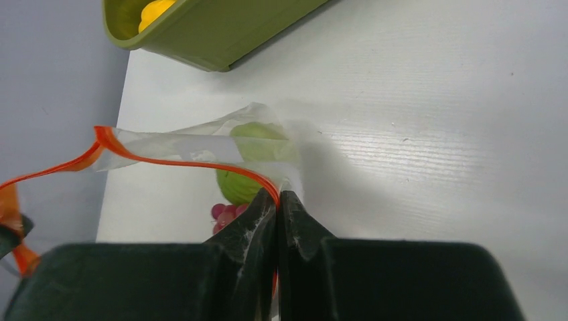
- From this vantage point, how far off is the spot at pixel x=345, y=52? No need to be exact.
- Approx. 0.38 m.
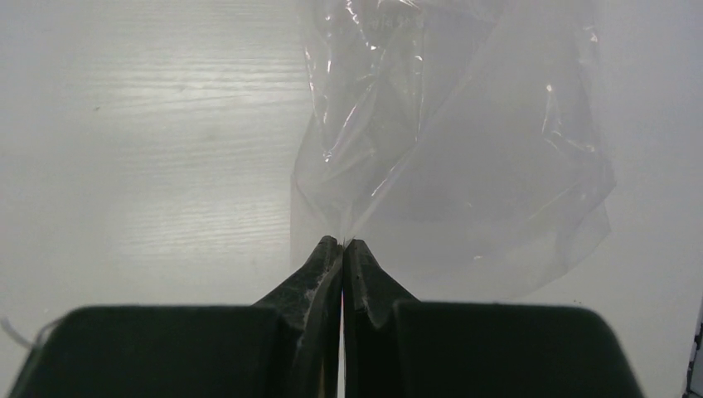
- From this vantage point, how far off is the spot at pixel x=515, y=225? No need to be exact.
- Approx. 0.30 m.
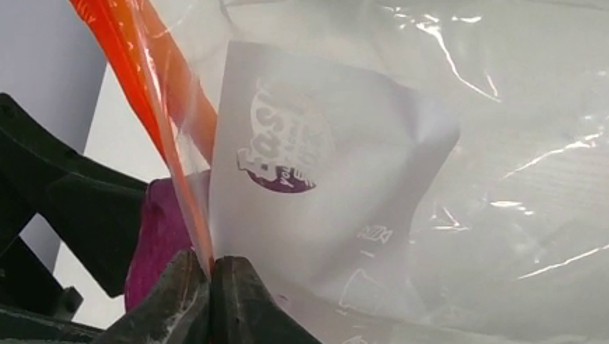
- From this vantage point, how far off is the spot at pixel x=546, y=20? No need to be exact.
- Approx. 0.36 m.
